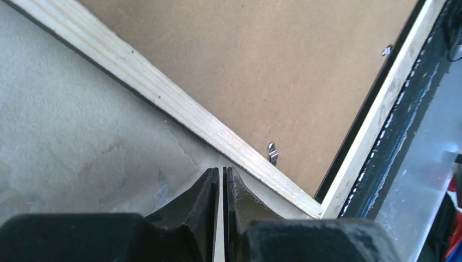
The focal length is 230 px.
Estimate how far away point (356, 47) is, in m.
0.23
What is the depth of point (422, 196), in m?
0.55
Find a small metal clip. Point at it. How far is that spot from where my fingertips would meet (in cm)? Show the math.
Where the fingertips would meet: at (222, 173), depth ≈ 14.8 cm
Small metal clip: at (272, 153), depth ≈ 19.0 cm
Forward = object depth − fingertip depth = 19.0 − 14.8 = 4.2 cm
Right of the fingertips ≈ 3.9 cm
Down from the fingertips ≈ -0.9 cm
Total distance = √(forward² + right² + down²) = √(4.2² + 3.9² + (-0.9)²) = 5.8 cm
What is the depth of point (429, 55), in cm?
37.4
